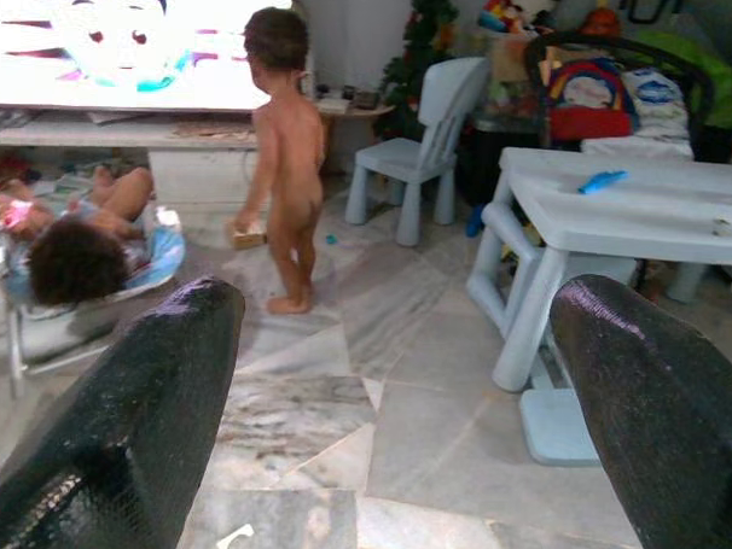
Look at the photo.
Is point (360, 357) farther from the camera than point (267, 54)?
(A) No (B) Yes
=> B
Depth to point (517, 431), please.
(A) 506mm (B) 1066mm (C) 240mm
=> B
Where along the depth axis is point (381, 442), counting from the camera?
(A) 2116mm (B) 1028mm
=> B
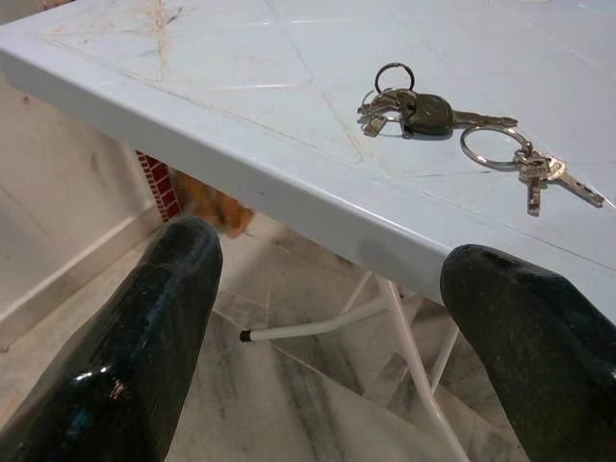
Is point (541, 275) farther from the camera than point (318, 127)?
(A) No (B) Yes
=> A
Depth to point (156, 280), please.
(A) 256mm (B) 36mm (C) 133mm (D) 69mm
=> D
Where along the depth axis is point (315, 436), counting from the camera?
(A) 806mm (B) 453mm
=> A
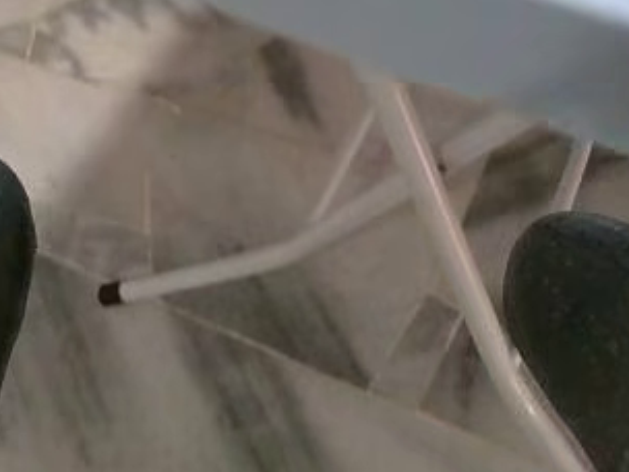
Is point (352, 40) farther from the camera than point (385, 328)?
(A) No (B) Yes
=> A
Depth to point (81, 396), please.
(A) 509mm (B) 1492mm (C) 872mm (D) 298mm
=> C
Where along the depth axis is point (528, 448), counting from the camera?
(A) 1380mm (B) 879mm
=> B
